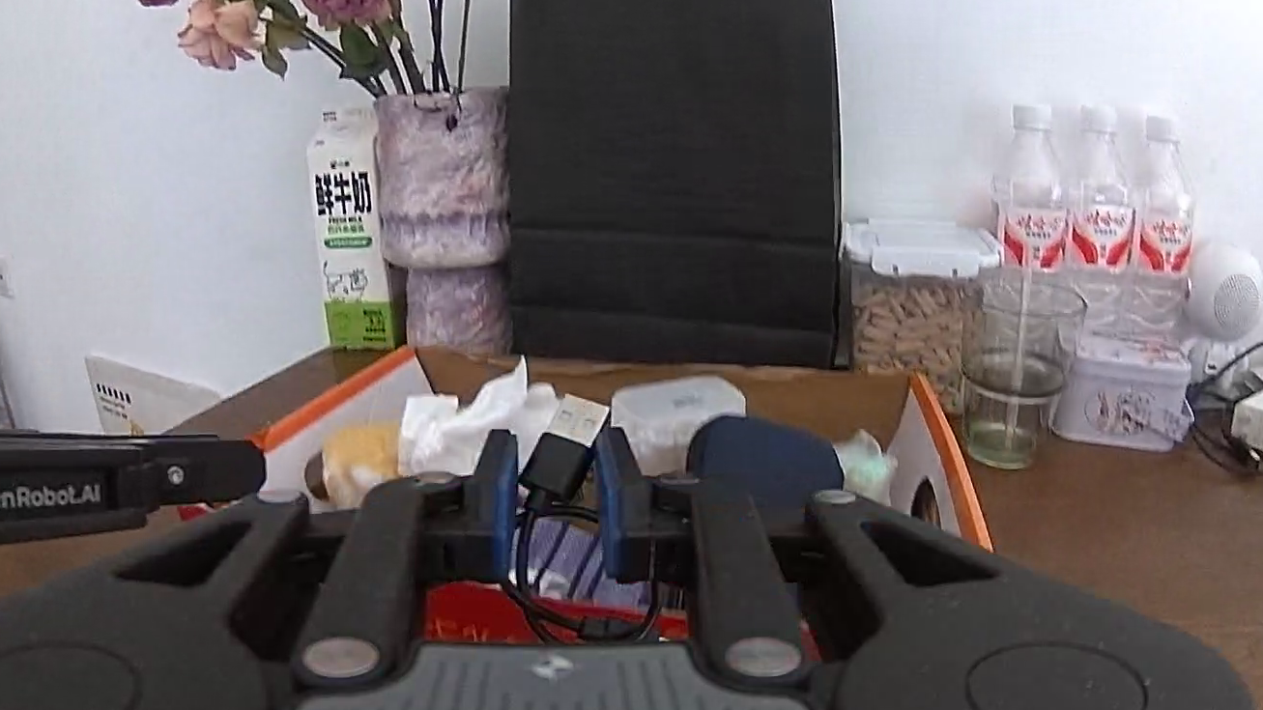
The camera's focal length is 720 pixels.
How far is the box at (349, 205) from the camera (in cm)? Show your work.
Physical size ~ 23.5 cm
Edges: (337, 110), (368, 348)
Apparent size = sqrt((368 - 337)**2 + (348 - 110)**2) = 240 px
Depth = focal length * physical size / apparent size = 720 * 23.5 / 240 = 70.5 cm
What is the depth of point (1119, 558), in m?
0.275
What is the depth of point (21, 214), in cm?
117.6
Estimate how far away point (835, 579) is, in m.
0.074
